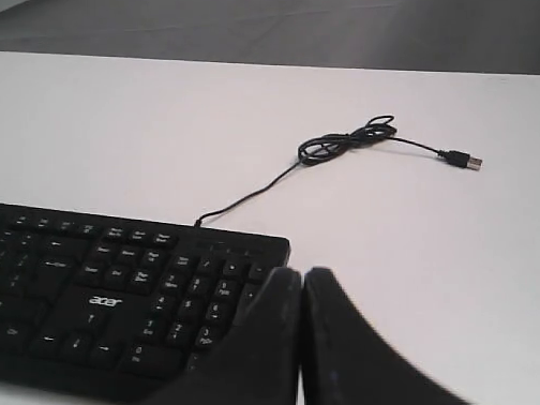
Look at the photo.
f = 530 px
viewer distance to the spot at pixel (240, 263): 39 cm.
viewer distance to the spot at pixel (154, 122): 57 cm.
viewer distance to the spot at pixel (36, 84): 65 cm.
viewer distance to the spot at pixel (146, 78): 65 cm.
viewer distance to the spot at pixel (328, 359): 8 cm.
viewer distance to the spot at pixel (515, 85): 59 cm.
